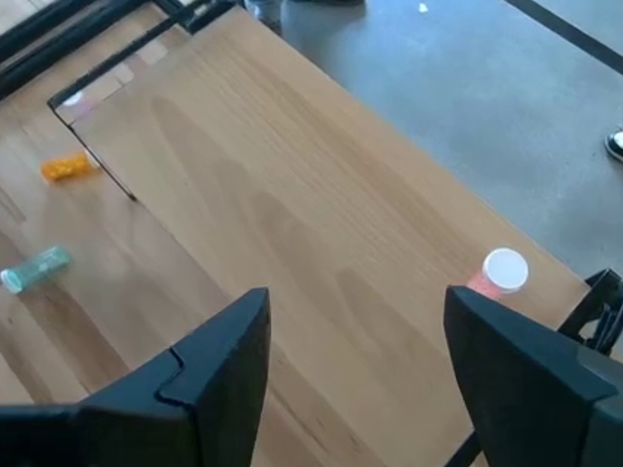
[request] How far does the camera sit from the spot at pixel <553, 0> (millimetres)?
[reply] 1730 mm
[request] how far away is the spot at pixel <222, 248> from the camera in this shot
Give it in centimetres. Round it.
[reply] 37 cm
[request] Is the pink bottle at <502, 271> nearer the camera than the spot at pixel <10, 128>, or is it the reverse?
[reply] the pink bottle at <502, 271>
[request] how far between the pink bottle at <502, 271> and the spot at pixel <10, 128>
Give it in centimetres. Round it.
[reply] 59 cm
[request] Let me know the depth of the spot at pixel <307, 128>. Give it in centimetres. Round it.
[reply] 40 cm
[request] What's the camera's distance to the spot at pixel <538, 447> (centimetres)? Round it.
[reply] 7 cm
